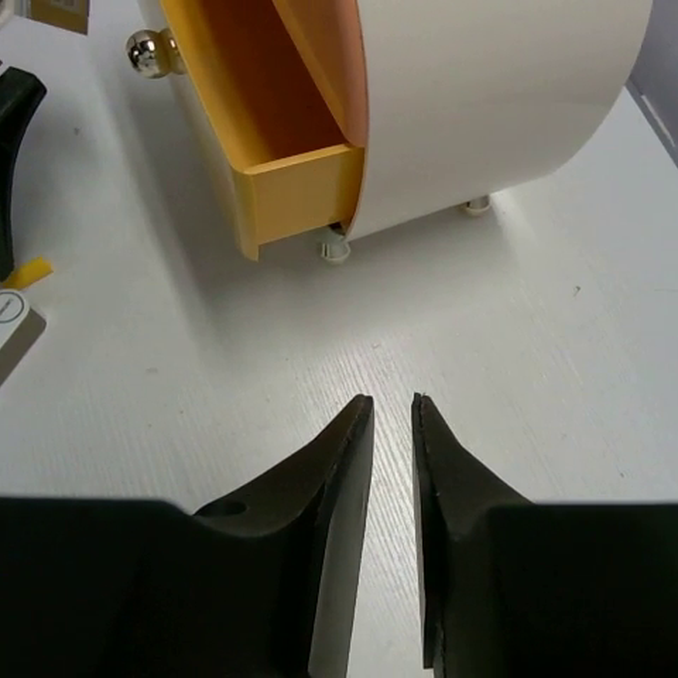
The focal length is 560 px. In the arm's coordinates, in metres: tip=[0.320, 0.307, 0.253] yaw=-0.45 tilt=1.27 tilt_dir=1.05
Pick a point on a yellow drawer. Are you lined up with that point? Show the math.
Yellow drawer: pixel (294, 168)
Spot straight below the gripper: (329, 502)
Offset right in the picture ≈ -0.036 m
Offset up in the picture ≈ 0.127 m
Picture right, in the arm's axes = (cos(yaw), sin(yaw)) = (cos(-0.45), sin(-0.45)) = (0.900, -0.435)
Picture up, in the arm's axes = (-sin(yaw), cos(yaw)) = (0.435, 0.900)
Move = offset right × picture right + offset up × picture up = -0.036 × (0.900, -0.435) + 0.127 × (0.435, 0.900) = (0.023, 0.130) m
New position = tip + move = (0.320, 0.307) + (0.023, 0.130) = (0.343, 0.437) m
Distance to move = √(0.023² + 0.130²) = 0.132 m
Lined up (within 0.02 m)? 0.132 ≥ 0.02, so no
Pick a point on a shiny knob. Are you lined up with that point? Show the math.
Shiny knob: pixel (153, 50)
Spot straight below the gripper: (329, 502)
Offset right in the picture ≈ -0.114 m
Offset up in the picture ≈ 0.207 m
Picture right, in the arm's axes = (cos(yaw), sin(yaw)) = (cos(-0.45), sin(-0.45)) = (0.900, -0.435)
Picture up, in the arm's axes = (-sin(yaw), cos(yaw)) = (0.435, 0.900)
Move = offset right × picture right + offset up × picture up = -0.114 × (0.900, -0.435) + 0.207 × (0.435, 0.900) = (-0.013, 0.236) m
New position = tip + move = (0.320, 0.307) + (-0.013, 0.236) = (0.307, 0.543) m
Distance to move = √((-0.013)² + 0.236²) = 0.236 m
Lined up (within 0.02 m)? 0.236 ≥ 0.02, so no
